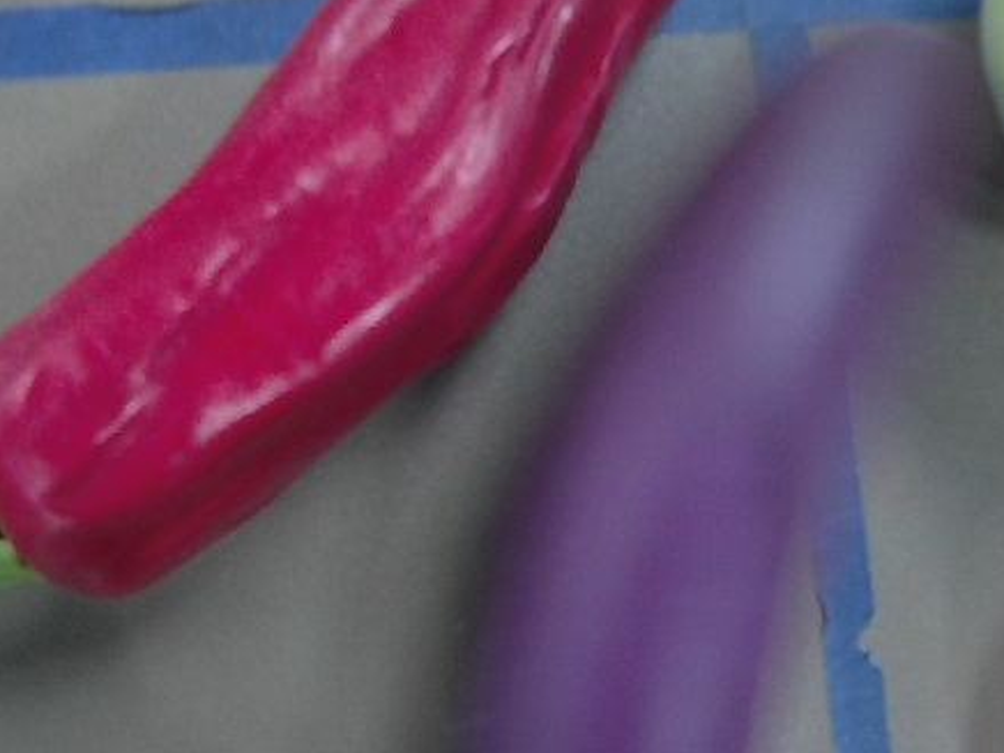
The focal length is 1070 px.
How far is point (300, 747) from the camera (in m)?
0.16
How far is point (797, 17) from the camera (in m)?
0.17
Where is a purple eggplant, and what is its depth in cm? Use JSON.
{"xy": [627, 632], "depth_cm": 14.7}
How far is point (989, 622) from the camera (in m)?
0.18
